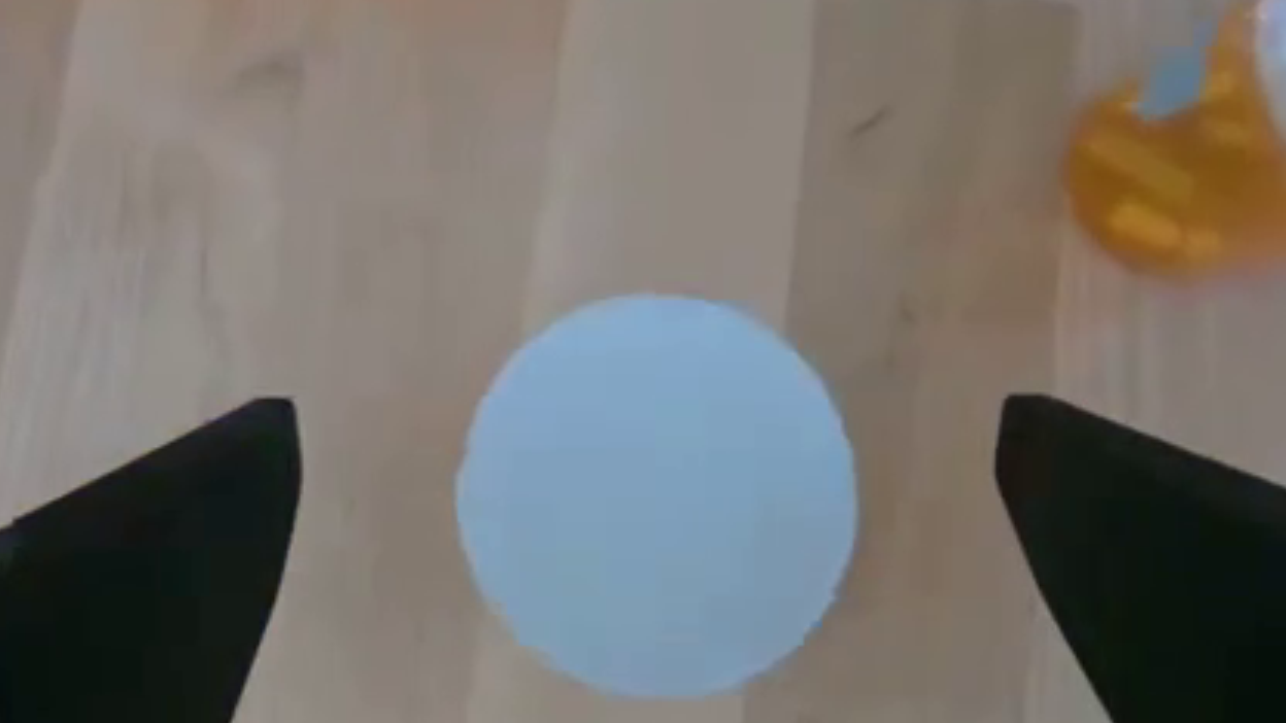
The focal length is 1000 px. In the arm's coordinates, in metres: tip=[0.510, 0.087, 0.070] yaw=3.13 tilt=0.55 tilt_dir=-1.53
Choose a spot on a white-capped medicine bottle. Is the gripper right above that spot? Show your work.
White-capped medicine bottle: pixel (656, 492)
Where the gripper would land: (656, 446)
Gap right in the image ≈ 0.000 m
Gap up in the image ≈ -0.005 m
Image right, in the arm's axes = (cos(yaw), sin(yaw)) = (cos(3.13), sin(3.13)) = (-1.000, 0.012)
Image up, in the arm's axes = (-sin(yaw), cos(yaw)) = (-0.012, -1.000)
Move = gap right × image right + gap up × image up = 0.000 × (-1.000, 0.012) + (-0.005) × (-0.012, -1.000) = (0.000, 0.005) m
Goal = tip + move = (0.510, 0.087) + (0.000, 0.005) = (0.510, 0.092) m
Distance to move = √(0.000² + 0.005²) = 0.005 m
Lined up (within 0.02 m)? 0.005 < 0.02, so yes
